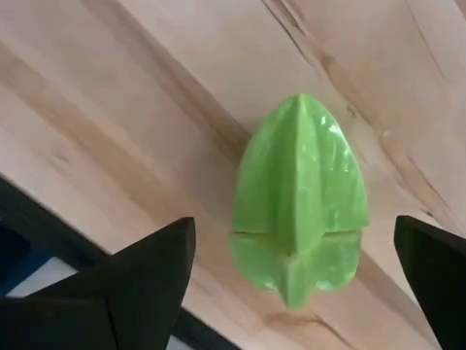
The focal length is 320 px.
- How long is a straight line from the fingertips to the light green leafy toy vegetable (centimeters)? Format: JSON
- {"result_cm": 1.1}
